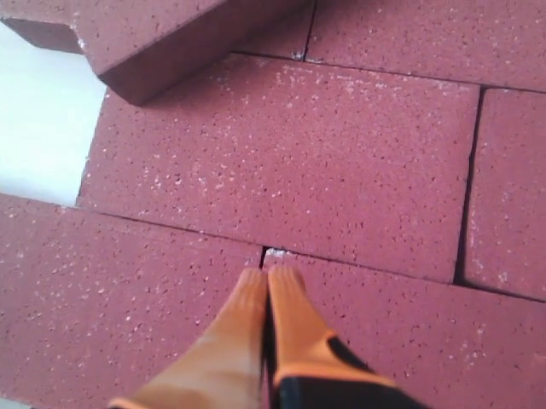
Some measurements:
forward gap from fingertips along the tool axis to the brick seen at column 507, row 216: 12 centimetres
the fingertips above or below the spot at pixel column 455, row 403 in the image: above
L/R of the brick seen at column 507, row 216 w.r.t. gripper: right
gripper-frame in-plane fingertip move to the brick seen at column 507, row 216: right: 13 centimetres, then down: 3 centimetres
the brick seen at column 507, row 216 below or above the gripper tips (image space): above
